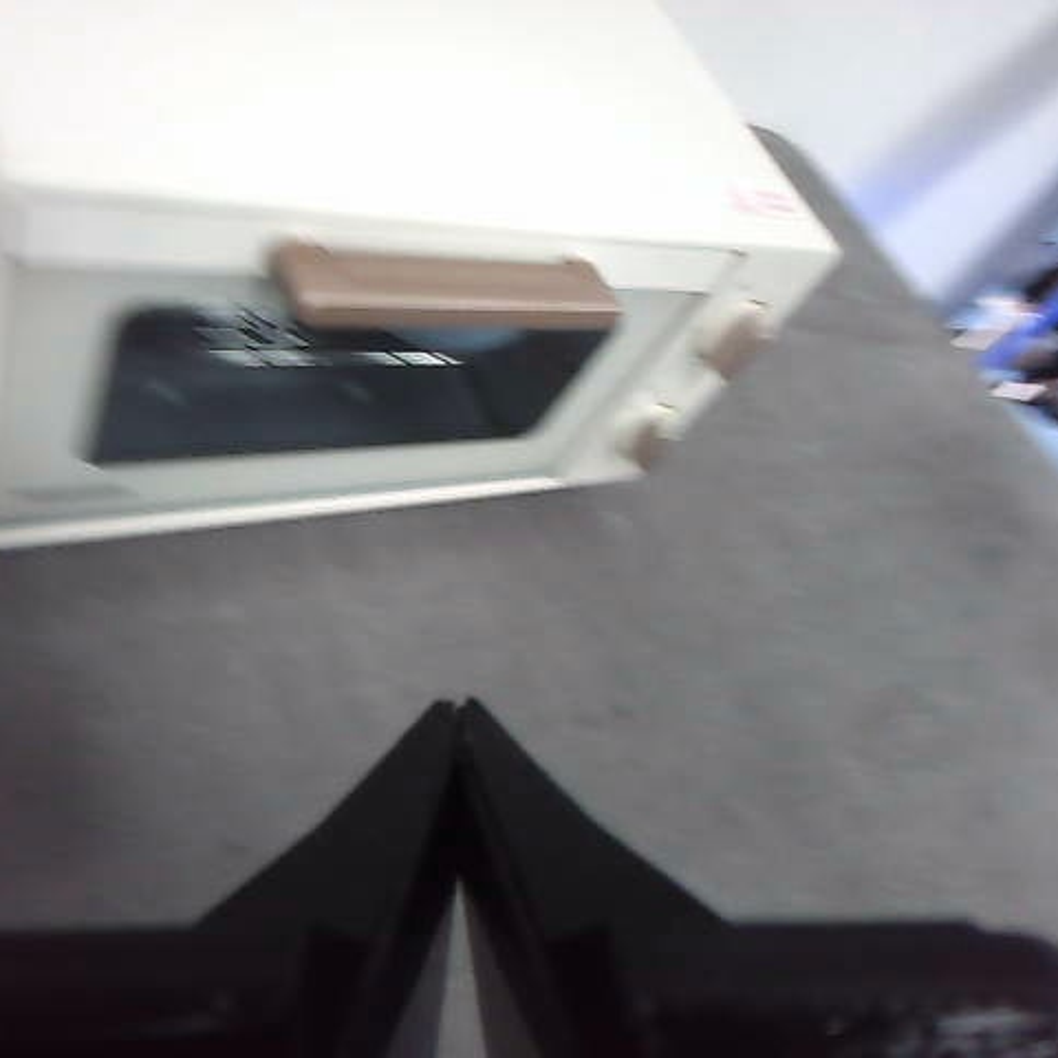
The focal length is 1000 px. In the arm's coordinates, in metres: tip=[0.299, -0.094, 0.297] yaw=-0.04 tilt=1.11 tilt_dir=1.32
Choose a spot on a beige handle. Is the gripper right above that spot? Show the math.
Beige handle: pixel (338, 287)
Going straight down, the gripper lands: below the image
Error right in the image ≈ -0.004 m
Error up in the image ≈ 0.204 m
Image right, in the arm's axes = (cos(yaw), sin(yaw)) = (cos(-0.04), sin(-0.04)) = (0.999, -0.040)
Image up, in the arm's axes = (-sin(yaw), cos(yaw)) = (0.040, 0.999)
Move = error right · image right + error up · image up = -0.004 · (0.999, -0.040) + 0.204 · (0.040, 0.999) = (0.004, 0.204) m
Goal = tip + move = (0.299, -0.094) + (0.004, 0.204) = (0.303, 0.110) m
Distance to move = √(0.004² + 0.204²) = 0.204 m
Lined up (within 0.02 m)? 0.204 ≥ 0.02, so no
